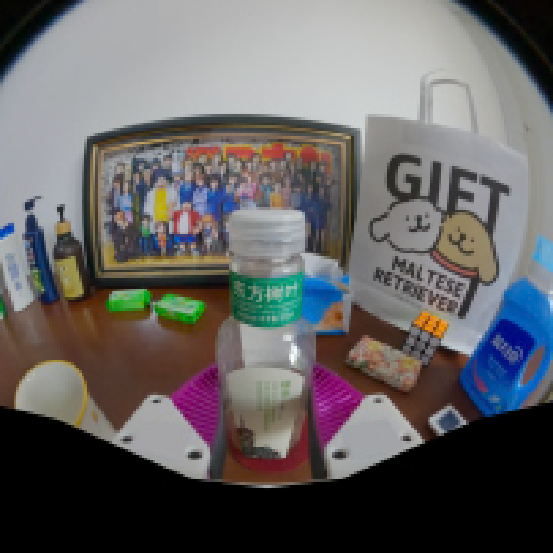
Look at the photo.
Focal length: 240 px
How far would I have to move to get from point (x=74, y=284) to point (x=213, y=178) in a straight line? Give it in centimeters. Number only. 35.9
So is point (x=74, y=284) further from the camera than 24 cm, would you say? Yes.
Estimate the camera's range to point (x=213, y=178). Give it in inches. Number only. 16.6
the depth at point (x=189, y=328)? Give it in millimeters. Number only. 348
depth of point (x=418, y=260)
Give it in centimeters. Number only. 32.2
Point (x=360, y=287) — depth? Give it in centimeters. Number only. 41.2
